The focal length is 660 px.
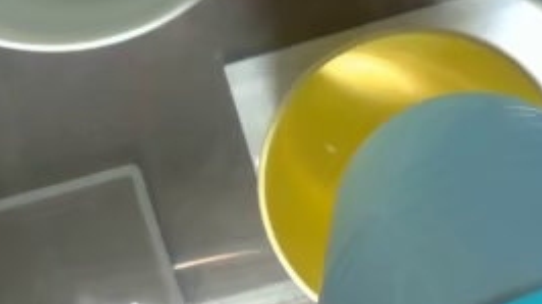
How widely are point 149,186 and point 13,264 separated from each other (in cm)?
6.0

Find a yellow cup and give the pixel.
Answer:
[341,154]

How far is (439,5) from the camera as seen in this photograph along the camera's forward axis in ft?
0.771

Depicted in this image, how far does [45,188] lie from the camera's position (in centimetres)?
24.6

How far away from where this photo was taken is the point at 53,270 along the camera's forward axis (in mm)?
253

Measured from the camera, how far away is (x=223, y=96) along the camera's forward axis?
0.241 metres

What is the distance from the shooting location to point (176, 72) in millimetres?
239

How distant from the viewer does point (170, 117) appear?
242mm

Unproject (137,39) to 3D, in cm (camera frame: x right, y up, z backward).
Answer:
(-4.7, 3.9, -23.6)

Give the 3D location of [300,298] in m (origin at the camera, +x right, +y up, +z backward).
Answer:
(0.012, -0.058, -0.260)

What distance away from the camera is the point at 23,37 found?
0.561 ft

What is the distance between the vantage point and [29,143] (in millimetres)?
243

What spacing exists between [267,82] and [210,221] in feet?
0.186
